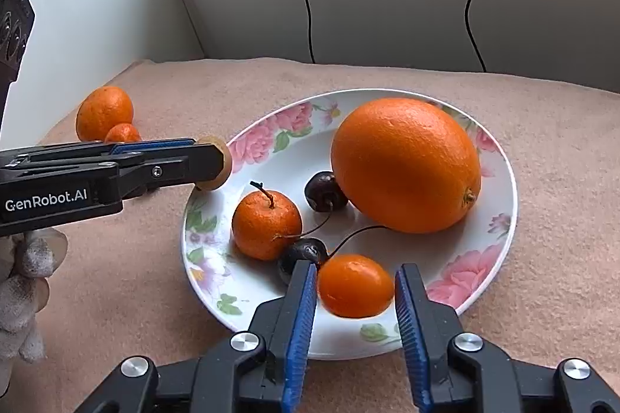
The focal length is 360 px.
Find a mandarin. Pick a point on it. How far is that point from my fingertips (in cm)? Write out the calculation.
Where the fingertips would meet: pixel (355, 281), depth: about 12.9 cm
Mandarin: pixel (267, 223), depth: about 17.4 cm
Ahead = object depth - fingertip depth = 17.4 - 12.9 = 4.5 cm
Right of the fingertips: about -4.3 cm
Down from the fingertips: about -1.6 cm
Total distance = sqrt(ahead^2 + right^2 + down^2) = sqrt(4.5^2 + (-4.3)^2 + (-1.6)^2) = 6.4 cm
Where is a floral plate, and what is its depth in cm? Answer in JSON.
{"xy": [491, 157], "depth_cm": 18.5}
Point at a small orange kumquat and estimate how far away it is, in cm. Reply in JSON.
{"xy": [355, 285], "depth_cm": 11.9}
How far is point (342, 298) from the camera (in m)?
0.119
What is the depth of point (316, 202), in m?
0.203
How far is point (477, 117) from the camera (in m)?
0.255
